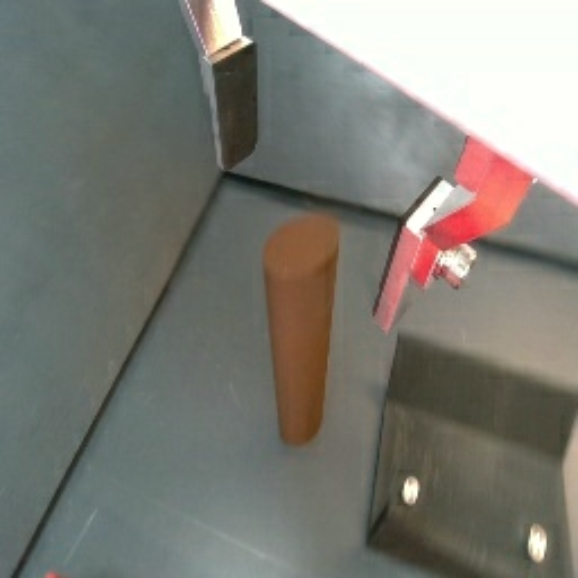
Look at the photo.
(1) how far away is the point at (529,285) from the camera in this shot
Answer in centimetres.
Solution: Its depth is about 31.3 centimetres.
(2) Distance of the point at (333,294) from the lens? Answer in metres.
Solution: The depth is 0.166 metres.
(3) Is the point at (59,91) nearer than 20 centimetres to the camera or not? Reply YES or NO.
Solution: NO
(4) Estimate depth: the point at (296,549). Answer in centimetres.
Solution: The depth is 22.8 centimetres.
